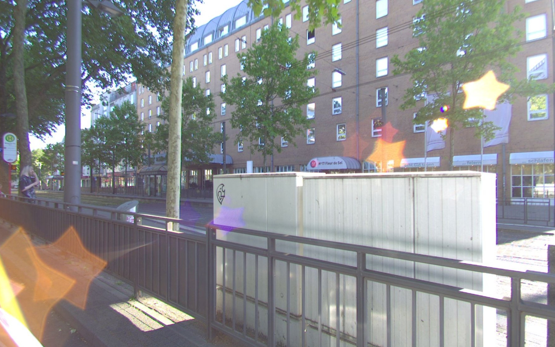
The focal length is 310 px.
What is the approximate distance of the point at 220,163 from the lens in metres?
24.8

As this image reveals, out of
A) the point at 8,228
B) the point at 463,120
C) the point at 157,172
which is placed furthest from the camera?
the point at 157,172

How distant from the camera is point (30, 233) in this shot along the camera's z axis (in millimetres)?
7214

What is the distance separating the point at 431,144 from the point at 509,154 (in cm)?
622

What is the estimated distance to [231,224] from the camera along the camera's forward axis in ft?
40.3

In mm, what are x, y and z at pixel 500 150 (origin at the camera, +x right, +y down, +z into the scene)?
(16465, -1617, 23626)

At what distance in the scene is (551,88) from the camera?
11.8 metres

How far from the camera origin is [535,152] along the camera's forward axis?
22.3 metres

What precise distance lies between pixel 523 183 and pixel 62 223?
27582 mm

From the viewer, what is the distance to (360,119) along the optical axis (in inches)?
1227

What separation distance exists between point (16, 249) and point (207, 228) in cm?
501

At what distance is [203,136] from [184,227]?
65.5 feet

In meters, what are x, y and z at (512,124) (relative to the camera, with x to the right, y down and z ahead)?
(17.03, -3.48, 23.26)

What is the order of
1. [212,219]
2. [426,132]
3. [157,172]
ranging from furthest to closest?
[157,172] > [426,132] > [212,219]

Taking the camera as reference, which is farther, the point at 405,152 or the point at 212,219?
the point at 405,152

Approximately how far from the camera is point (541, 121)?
22.2 metres

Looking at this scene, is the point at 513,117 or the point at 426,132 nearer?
the point at 513,117

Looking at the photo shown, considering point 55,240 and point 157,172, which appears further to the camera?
point 157,172

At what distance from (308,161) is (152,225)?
26.2m

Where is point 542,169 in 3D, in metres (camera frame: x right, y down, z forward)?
(18.42, -0.23, 22.34)

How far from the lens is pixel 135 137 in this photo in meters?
37.6

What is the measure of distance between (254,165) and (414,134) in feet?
66.3

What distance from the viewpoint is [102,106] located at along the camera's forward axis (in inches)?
1002
